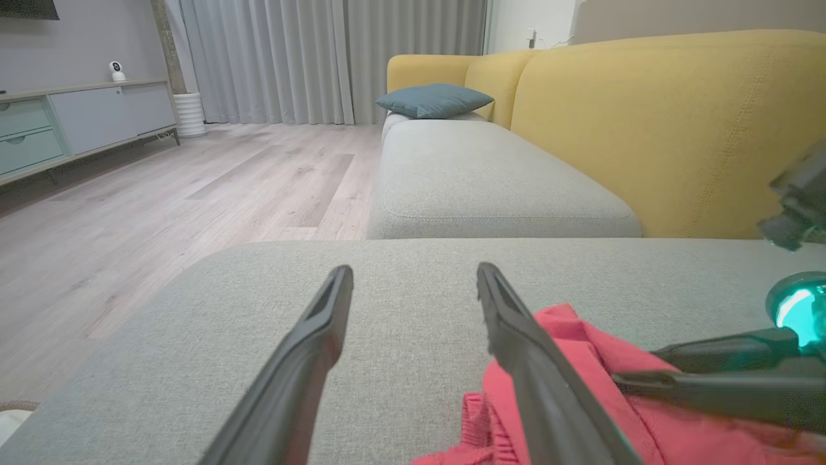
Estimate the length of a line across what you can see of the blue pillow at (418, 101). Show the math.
True span ≈ 64.7 cm
Endpoints: (376, 101), (492, 101)
Apparent span = 492 − 376 = 116 px
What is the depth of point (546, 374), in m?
0.066
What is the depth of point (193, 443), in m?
0.196
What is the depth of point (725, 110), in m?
0.508
